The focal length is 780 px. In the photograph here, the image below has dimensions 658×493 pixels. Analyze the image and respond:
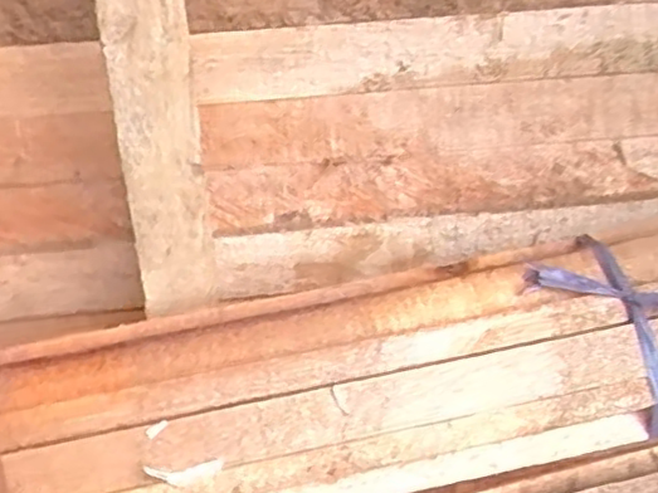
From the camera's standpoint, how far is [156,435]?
42.3 centimetres

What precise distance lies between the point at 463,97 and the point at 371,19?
0.302 ft

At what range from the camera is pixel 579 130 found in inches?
23.60

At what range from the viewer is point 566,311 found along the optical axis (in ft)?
1.502

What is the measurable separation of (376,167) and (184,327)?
21.8cm

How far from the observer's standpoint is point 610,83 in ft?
1.941

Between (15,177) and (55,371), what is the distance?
19.7cm

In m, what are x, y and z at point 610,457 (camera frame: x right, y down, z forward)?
(0.167, 0.125, 0.463)

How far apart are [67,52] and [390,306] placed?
291 mm

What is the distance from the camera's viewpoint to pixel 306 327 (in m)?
0.456

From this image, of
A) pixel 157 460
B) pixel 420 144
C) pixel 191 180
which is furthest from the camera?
pixel 420 144

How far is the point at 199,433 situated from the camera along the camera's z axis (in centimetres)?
42.6

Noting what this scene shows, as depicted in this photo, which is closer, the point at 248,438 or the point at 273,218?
the point at 248,438

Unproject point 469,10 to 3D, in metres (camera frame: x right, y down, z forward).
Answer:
(0.101, -0.170, 0.559)

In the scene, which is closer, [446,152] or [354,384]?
[354,384]

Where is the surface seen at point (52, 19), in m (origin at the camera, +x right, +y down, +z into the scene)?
(-0.190, -0.156, 0.530)

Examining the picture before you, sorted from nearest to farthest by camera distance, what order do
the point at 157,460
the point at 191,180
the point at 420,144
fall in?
1. the point at 157,460
2. the point at 191,180
3. the point at 420,144

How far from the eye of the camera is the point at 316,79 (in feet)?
1.848

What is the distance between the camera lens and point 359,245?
1.995ft

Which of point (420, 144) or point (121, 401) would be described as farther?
point (420, 144)

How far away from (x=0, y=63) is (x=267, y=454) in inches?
13.22

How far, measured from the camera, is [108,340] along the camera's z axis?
1.496 ft
